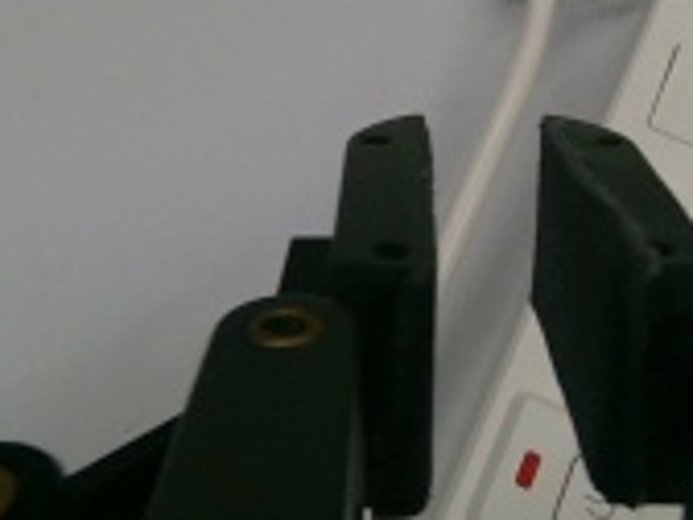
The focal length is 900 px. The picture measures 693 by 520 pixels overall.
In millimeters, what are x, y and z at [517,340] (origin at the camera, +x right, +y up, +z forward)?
(34, -16, 178)

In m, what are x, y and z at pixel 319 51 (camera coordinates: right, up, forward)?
(-0.007, 0.056, 0.237)

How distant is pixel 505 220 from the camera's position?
21.8 cm

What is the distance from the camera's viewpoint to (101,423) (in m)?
0.191

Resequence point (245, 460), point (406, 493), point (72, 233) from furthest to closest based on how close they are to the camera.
1. point (72, 233)
2. point (406, 493)
3. point (245, 460)

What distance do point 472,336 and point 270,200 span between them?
5.8 cm

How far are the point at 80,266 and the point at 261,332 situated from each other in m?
0.140

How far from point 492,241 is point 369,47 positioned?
0.214 feet

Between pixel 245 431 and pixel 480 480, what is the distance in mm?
107

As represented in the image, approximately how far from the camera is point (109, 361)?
197mm

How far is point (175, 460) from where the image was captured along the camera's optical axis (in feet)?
0.206

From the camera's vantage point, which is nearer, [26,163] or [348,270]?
[348,270]

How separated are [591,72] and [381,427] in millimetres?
180

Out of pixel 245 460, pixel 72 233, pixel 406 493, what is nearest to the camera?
pixel 245 460

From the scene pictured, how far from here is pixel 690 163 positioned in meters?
0.194

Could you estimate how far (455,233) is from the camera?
0.612 ft

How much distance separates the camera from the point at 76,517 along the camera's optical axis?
0.068 metres

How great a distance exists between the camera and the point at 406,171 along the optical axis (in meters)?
0.097

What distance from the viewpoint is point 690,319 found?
3.08 inches

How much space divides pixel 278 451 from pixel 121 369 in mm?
140

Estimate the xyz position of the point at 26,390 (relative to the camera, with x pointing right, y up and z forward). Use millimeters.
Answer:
(-65, -26, 193)

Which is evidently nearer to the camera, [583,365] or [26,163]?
[583,365]

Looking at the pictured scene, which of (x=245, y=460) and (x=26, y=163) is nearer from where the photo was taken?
(x=245, y=460)
